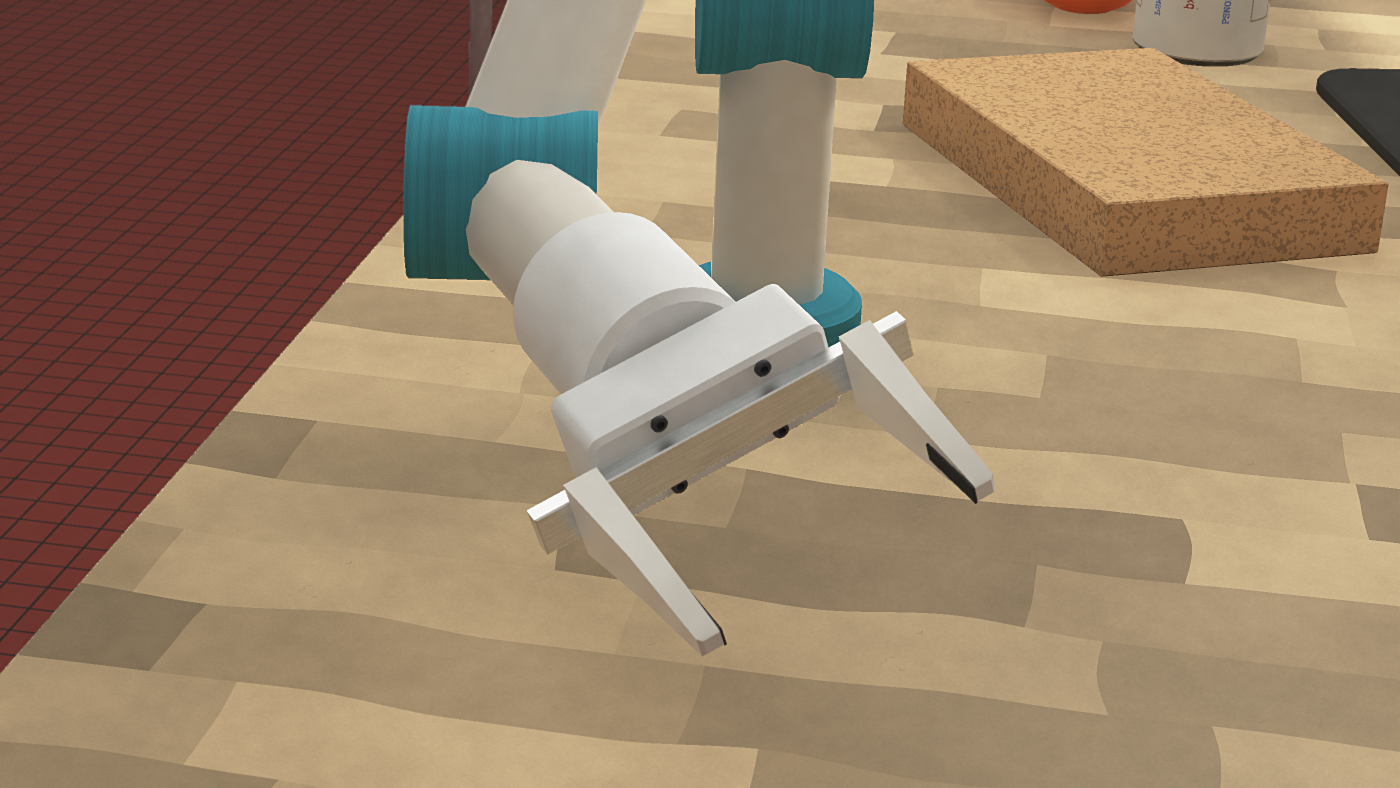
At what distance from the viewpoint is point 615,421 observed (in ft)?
2.315

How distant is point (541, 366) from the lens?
0.759 m

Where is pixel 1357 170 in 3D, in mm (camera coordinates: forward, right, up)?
(1142, 297, 101)

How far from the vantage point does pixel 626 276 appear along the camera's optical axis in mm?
735

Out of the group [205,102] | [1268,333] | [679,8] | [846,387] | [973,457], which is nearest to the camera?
[973,457]

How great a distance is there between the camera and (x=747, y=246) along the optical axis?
94.7 cm

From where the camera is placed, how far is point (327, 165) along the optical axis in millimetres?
3244

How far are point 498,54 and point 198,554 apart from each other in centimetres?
19.1

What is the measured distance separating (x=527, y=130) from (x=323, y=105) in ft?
8.931

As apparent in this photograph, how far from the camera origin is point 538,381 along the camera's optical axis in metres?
0.969

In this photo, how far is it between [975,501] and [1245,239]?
0.483 metres

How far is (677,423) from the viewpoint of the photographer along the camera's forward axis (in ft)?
2.331

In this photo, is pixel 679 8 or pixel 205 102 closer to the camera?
pixel 679 8

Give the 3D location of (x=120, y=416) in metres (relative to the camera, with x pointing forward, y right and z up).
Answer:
(2.508, -0.575, -0.022)

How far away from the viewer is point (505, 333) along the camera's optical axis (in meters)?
1.012

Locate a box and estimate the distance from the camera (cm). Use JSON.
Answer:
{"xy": [1142, 161], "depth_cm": 114.1}

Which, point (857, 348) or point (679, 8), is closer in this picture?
point (857, 348)

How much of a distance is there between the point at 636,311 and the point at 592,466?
1.91 inches
